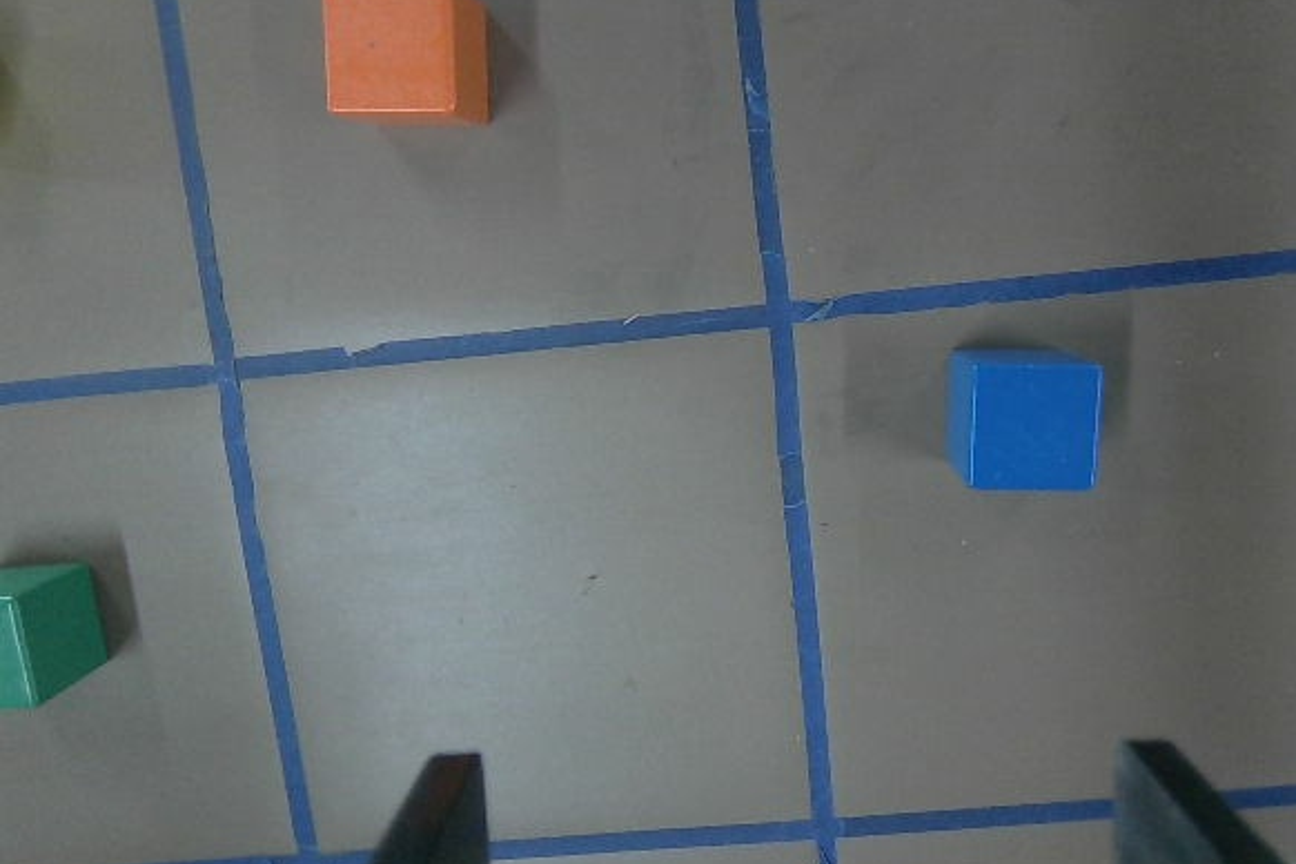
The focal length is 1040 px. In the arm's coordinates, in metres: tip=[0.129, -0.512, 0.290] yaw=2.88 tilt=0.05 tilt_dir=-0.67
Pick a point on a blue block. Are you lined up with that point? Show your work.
Blue block: at (1027, 406)
Going straight down, the gripper lands at: (780, 467)
Offset right in the picture ≈ 0.093 m
Offset up in the picture ≈ 0.030 m
Picture right, in the arm's axes = (cos(yaw), sin(yaw)) = (cos(2.88), sin(2.88)) = (-0.966, 0.259)
Picture up, in the arm's axes = (-sin(yaw), cos(yaw)) = (-0.259, -0.966)
Move = offset right × picture right + offset up × picture up = 0.093 × (-0.966, 0.259) + 0.030 × (-0.259, -0.966) = (-0.098, -0.005) m
New position = tip + move = (0.129, -0.512) + (-0.098, -0.005) = (0.031, -0.517) m
Distance to move = √((-0.098)² + (-0.005)²) = 0.098 m
Lined up (within 0.02 m)? 0.098 ≥ 0.02, so no
